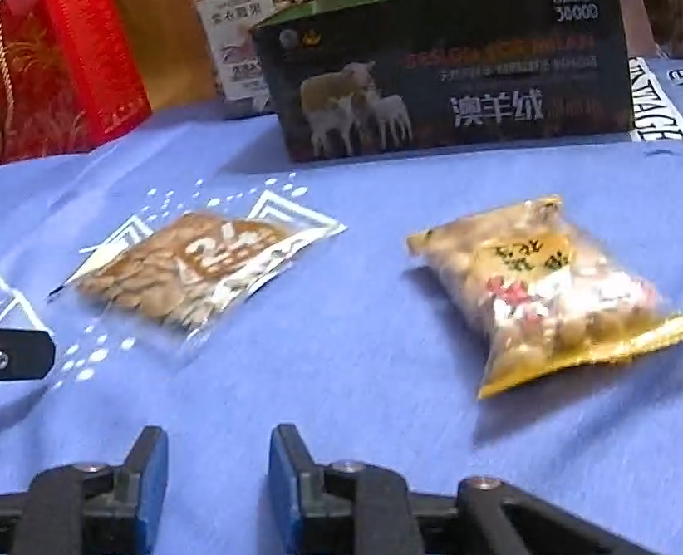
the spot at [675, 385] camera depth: 0.147 m.
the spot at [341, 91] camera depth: 0.326 m.
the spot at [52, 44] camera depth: 0.461 m.
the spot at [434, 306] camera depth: 0.204 m.
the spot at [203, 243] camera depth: 0.264 m.
